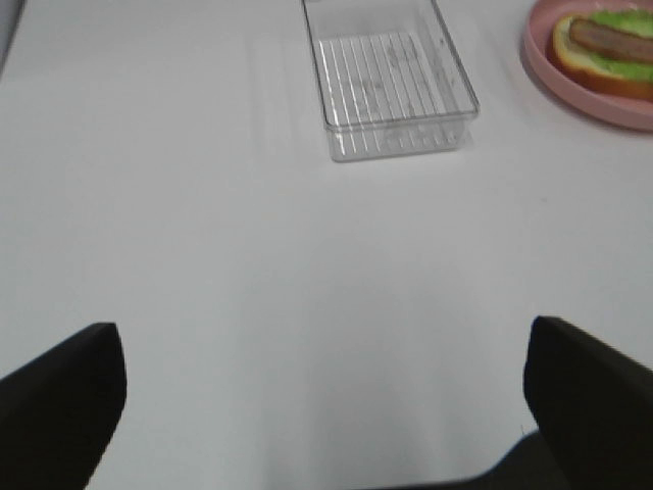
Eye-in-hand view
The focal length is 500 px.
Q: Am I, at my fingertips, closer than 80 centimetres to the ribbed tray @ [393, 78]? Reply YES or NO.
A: YES
